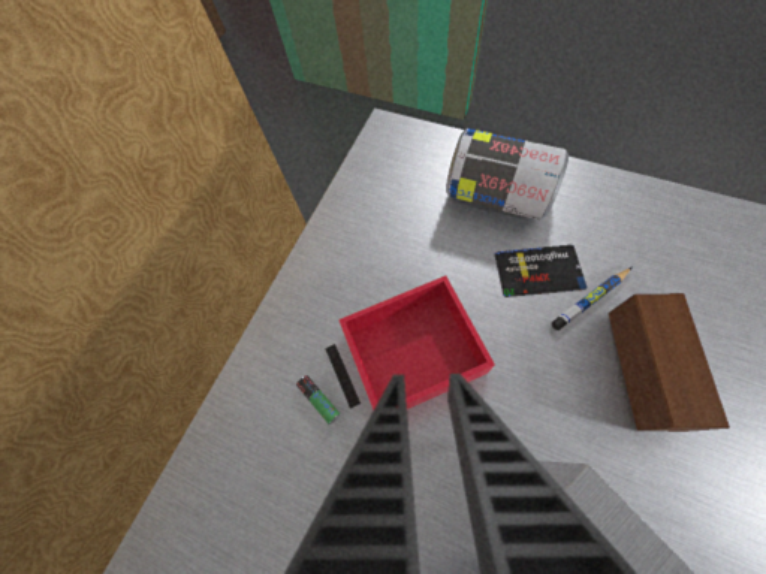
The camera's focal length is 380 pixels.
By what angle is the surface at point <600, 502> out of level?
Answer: roughly 0°
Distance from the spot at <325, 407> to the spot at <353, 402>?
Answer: roughly 1.1 inches
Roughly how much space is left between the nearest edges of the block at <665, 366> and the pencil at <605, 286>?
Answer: roughly 0.6 inches
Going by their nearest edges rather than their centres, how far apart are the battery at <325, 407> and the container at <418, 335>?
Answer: roughly 1.2 inches
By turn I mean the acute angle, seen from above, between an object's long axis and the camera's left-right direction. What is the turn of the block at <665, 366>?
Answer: roughly 90°
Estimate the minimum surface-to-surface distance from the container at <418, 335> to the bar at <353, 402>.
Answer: roughly 0.4 inches
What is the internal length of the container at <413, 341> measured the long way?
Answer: roughly 4.0 inches
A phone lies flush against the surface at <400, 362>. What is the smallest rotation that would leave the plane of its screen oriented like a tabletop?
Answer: roughly 0°
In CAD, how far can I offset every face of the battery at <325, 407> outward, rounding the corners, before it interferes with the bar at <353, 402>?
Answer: roughly 0.4 inches
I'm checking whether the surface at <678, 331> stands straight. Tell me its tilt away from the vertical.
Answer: roughly 90°
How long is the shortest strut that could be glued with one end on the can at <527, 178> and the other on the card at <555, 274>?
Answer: roughly 1.1 inches
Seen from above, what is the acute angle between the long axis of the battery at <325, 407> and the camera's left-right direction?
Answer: roughly 47°
